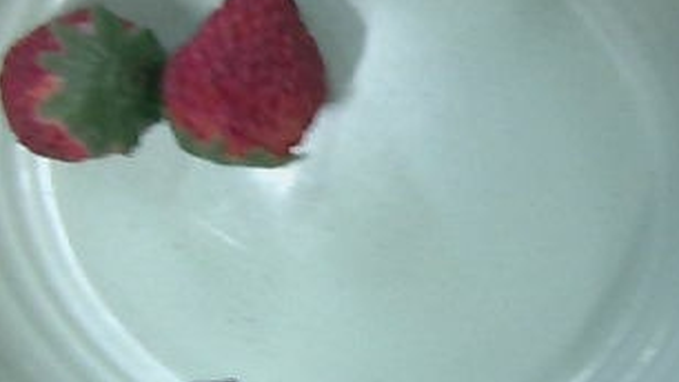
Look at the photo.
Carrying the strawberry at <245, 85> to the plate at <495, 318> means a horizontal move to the right in the frame.
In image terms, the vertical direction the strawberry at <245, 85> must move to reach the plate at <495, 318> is down.
